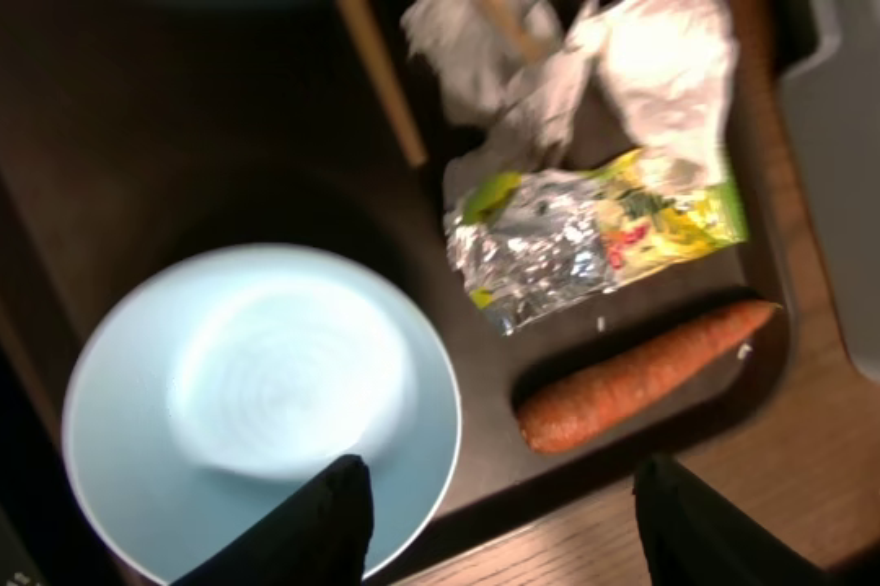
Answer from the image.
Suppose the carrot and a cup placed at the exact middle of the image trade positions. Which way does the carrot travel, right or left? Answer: Left
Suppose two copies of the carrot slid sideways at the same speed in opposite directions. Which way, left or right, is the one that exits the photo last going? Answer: Left
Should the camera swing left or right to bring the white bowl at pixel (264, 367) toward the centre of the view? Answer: Left
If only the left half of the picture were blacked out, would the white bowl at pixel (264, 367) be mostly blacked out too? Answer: Yes
